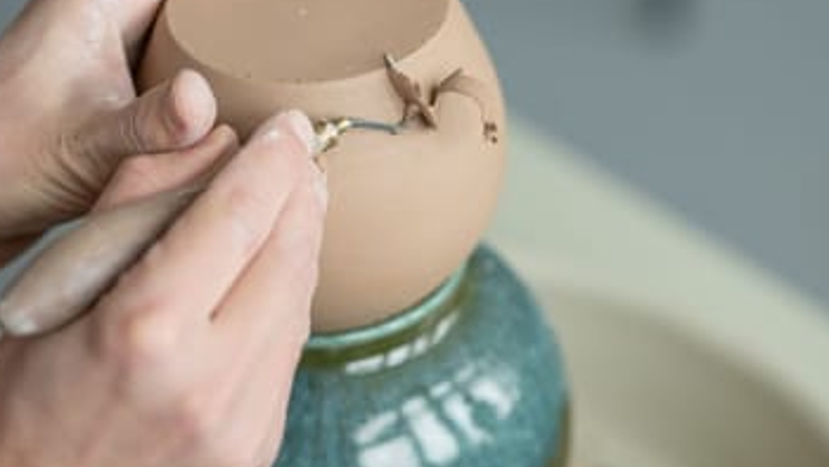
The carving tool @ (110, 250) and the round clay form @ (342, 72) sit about 3.9 inches from each other.
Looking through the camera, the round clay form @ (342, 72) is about 30.4 inches away.
